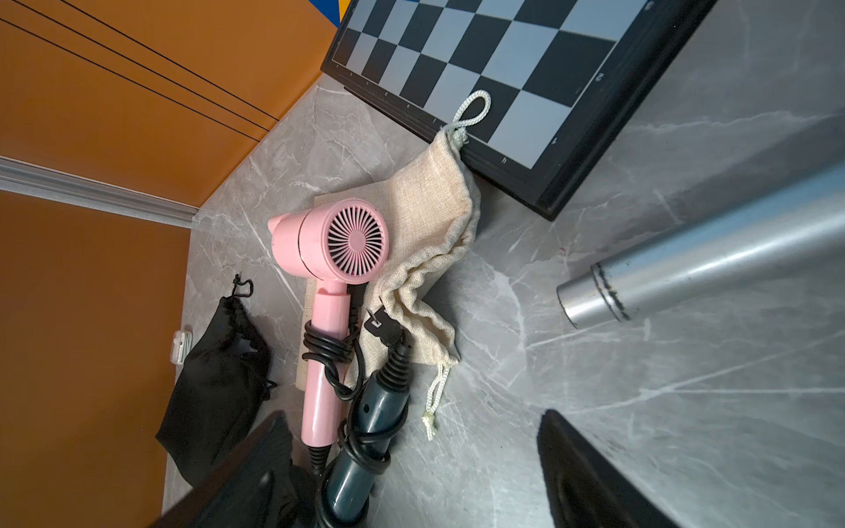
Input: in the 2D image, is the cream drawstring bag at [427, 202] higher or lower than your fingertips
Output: The cream drawstring bag at [427, 202] is higher in the 2D image.
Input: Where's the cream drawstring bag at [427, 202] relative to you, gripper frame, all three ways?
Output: Your fingertips get to the cream drawstring bag if you move the hand 0.9 cm right, 2.0 cm up and 16.5 cm forward.
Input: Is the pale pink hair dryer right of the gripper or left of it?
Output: To grasp the pale pink hair dryer, the jaws have to slide left.
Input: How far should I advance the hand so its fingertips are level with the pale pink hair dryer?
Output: The fingertips would draw level with the pale pink hair dryer after a forward move of 15.0 cm.
